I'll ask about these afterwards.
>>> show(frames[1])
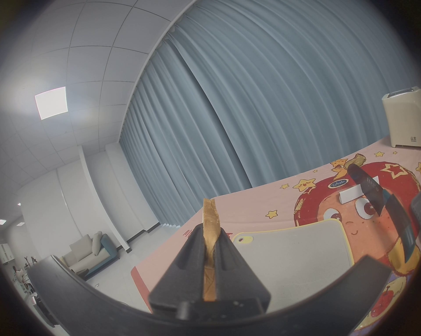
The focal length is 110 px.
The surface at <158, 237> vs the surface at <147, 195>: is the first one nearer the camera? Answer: yes
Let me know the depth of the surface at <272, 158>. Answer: 0.9 m
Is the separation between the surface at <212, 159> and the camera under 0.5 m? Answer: no
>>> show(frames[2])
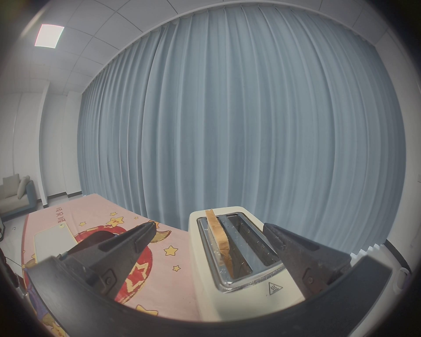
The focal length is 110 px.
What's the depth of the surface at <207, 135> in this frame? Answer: 0.8 m
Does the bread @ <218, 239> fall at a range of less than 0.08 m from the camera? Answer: no
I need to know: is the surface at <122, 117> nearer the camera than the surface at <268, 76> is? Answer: no
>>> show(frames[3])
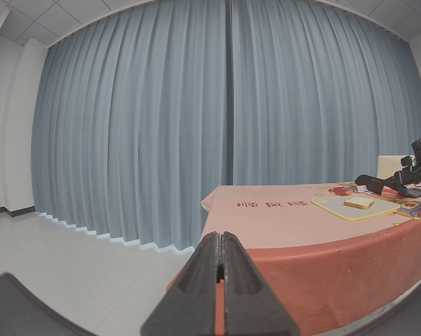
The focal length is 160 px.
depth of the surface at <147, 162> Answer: 1.3 m
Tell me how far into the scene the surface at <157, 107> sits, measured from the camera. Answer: 1.2 m
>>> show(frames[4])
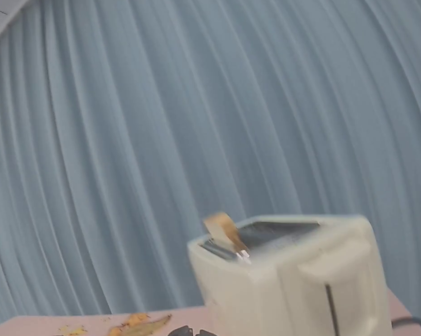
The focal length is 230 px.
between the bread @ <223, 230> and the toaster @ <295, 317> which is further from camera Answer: the bread
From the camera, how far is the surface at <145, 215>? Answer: 1.0 m
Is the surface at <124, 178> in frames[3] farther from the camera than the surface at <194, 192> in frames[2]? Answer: yes
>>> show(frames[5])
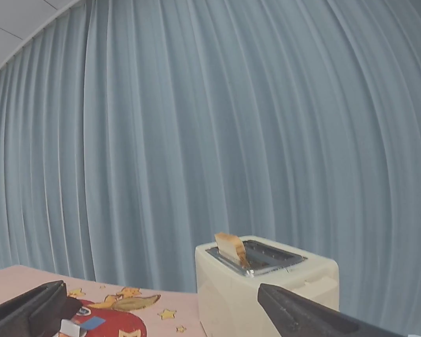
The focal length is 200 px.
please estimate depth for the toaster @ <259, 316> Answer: 0.2 m
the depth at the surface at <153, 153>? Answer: 1.0 m
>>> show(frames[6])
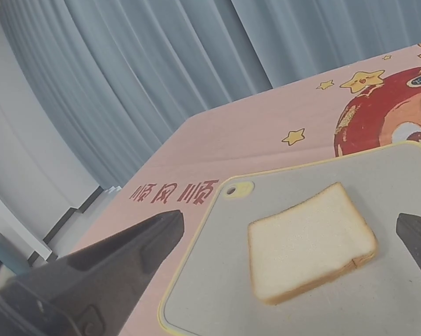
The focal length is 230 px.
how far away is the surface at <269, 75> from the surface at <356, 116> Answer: 0.8 m
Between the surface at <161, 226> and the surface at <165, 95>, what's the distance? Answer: 1.5 m
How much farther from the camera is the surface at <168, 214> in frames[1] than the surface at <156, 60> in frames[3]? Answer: 1.3 m
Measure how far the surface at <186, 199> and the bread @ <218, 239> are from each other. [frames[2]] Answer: 0.9 m
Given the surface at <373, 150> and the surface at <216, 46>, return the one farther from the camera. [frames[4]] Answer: the surface at <216, 46>
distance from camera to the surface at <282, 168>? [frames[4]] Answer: 0.9 m
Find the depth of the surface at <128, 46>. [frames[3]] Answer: 1.1 m
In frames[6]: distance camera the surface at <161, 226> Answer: 0.1 m
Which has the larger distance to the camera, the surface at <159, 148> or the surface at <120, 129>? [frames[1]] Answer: the surface at <120, 129>
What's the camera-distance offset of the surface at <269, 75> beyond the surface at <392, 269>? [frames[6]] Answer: 0.8 m
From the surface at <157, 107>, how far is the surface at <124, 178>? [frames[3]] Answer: 0.7 m
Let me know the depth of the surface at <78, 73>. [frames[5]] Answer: 1.2 m
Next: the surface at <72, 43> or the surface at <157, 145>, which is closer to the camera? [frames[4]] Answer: the surface at <157, 145>
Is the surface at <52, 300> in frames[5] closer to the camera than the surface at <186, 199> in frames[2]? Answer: yes
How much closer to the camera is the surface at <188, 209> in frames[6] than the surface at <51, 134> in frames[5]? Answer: 0.9 m
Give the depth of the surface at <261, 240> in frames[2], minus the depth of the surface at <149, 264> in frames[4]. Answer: -0.9 m
